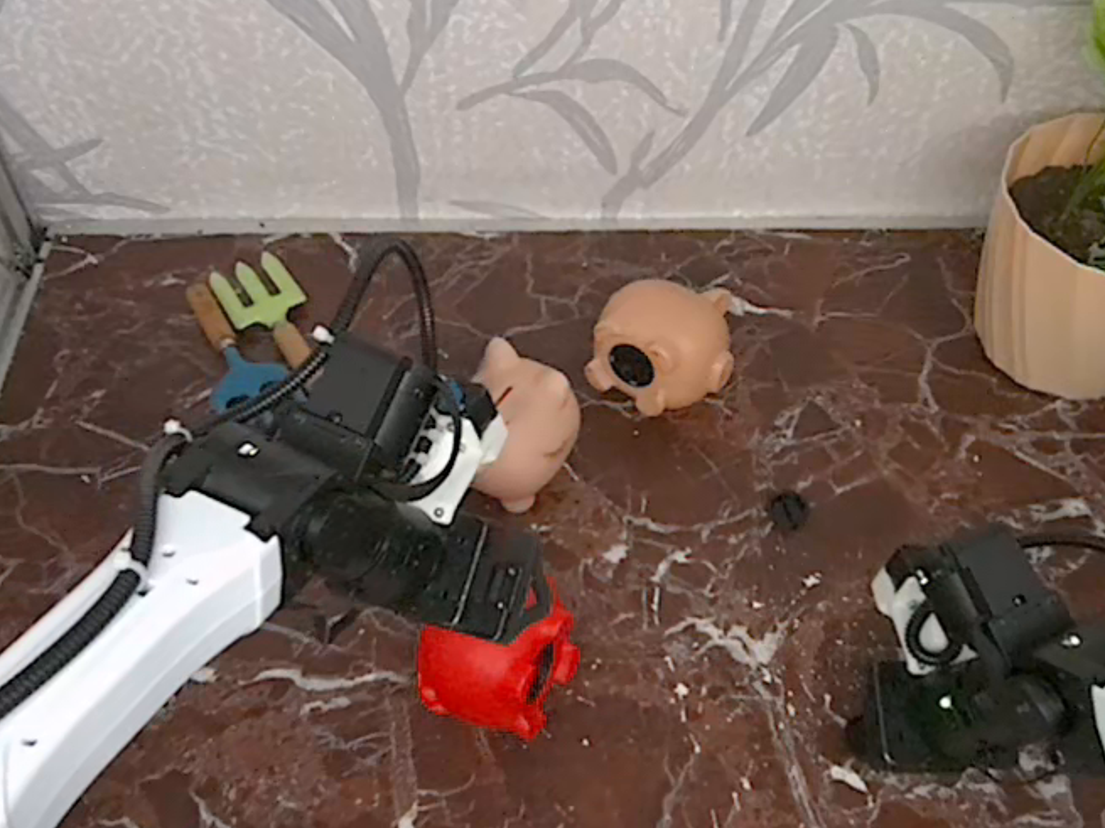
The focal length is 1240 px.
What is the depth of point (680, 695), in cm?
92.7
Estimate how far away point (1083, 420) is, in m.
1.090
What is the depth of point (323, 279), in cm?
119.7
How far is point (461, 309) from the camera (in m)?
1.172
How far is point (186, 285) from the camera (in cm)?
118.6
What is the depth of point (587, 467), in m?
1.057
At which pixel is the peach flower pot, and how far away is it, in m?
(1046, 312), 0.995 m
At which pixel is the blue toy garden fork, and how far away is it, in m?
(258, 388), 1.089 m
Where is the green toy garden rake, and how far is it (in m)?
(279, 299), 1.158 m
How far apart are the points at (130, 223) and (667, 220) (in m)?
0.544
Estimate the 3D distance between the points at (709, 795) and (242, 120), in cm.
73.1
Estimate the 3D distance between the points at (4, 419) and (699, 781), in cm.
66.9
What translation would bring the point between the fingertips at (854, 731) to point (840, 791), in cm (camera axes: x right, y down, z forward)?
-1.3, 3.9, -1.3
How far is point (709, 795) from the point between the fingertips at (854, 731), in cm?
11.5
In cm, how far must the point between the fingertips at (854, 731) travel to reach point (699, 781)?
11.8
